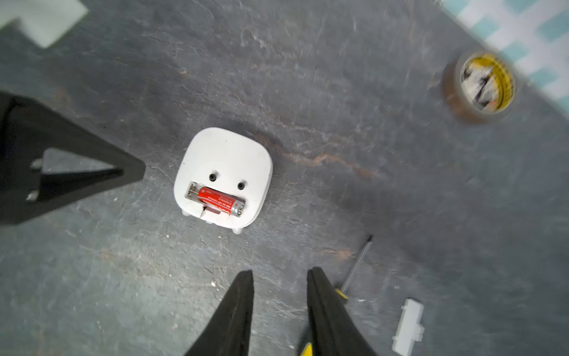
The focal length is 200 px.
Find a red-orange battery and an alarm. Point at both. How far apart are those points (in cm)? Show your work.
Red-orange battery: at (218, 200), depth ≈ 19.5 cm
Alarm: at (223, 154), depth ≈ 20.5 cm
Difference in the image plane ≈ 4.2 cm
Depth difference = 20.5 - 19.5 = 1.0 cm
Total distance = √(difference in the image plane² + depth difference²) = √(4.2² + 1.0²) = 4.3 cm
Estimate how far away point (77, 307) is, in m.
0.205
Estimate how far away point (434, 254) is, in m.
0.256
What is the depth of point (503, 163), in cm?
28.5
